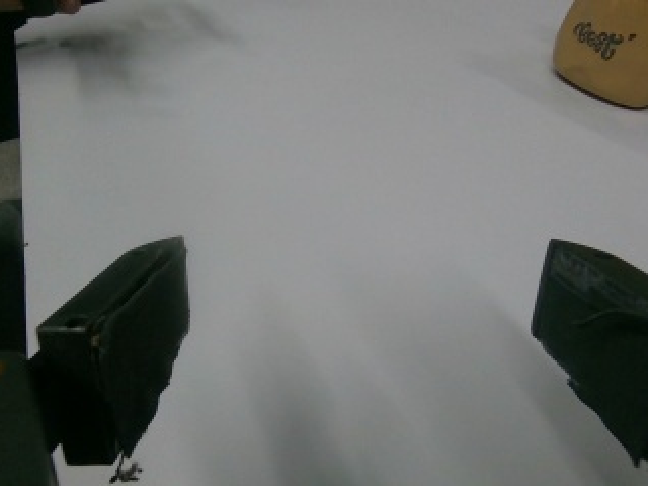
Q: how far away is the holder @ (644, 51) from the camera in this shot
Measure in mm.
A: 236 mm from the camera.
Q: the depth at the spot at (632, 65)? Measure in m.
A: Roughly 0.243 m.
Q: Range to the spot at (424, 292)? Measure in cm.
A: It's 17.6 cm away.
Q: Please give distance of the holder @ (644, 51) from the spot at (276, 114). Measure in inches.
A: Approximately 8.3 in.
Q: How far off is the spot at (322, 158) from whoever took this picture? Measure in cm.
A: It's 24.9 cm away.
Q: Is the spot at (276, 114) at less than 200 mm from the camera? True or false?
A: False
